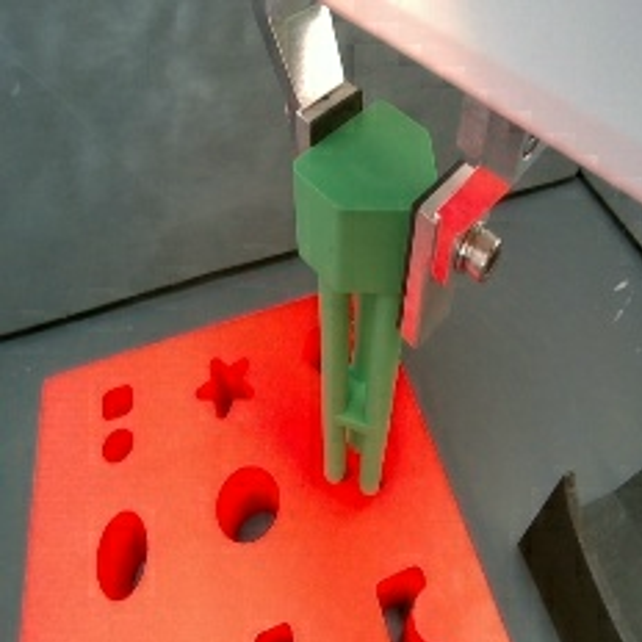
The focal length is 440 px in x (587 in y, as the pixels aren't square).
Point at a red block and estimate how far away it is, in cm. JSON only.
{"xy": [159, 576], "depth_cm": 22.6}
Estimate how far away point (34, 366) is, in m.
0.351
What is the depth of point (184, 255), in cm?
38.5
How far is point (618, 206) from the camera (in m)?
0.448
